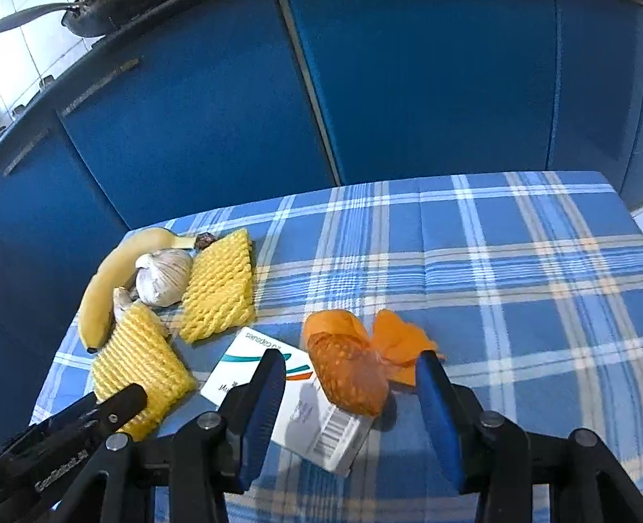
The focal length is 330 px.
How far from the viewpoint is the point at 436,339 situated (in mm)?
165

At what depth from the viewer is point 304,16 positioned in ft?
1.145

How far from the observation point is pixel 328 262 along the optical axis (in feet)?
0.748

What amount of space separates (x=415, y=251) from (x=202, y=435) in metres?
0.178

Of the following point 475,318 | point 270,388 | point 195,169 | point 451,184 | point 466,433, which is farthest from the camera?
point 195,169

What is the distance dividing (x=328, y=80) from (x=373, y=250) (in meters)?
0.320

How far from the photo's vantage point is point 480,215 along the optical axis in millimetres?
219

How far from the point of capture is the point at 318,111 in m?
0.453

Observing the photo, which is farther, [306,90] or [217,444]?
[306,90]

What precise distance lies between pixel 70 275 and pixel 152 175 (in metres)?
0.322

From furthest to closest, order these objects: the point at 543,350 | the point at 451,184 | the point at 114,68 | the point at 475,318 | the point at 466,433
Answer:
the point at 114,68 → the point at 451,184 → the point at 475,318 → the point at 543,350 → the point at 466,433

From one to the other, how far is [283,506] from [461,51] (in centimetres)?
57.7

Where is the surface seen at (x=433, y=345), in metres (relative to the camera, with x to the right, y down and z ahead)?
(0.056, 0.042, 0.154)

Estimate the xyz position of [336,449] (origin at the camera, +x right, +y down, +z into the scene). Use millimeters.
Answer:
(5, 82, 126)

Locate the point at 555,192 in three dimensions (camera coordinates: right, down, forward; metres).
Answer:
(0.191, -0.060, 0.215)

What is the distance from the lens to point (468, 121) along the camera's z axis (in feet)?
1.611

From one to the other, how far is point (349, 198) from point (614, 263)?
21.6 cm

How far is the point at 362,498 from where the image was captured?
4.78 inches

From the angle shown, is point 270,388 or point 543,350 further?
point 543,350

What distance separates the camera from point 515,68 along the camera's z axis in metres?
0.422

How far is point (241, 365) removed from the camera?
17.1 cm

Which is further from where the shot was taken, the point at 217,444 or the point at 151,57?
the point at 151,57

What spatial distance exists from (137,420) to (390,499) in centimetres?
15.6
